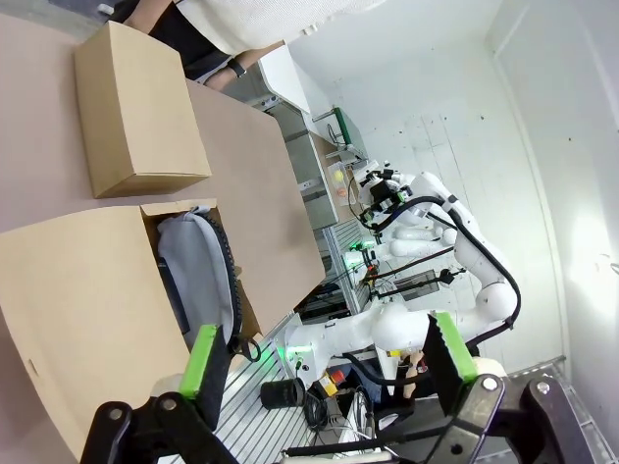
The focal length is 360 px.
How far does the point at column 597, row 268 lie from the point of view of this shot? Approximately 2.191 metres
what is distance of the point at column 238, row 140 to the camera Approximately 0.891 metres
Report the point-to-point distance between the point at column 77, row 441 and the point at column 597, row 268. Approximately 3.213 metres
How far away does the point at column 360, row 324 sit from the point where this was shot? Approximately 1.029 metres
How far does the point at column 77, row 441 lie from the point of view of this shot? Approximately 0.209 metres
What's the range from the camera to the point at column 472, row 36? Approximately 2.787 metres
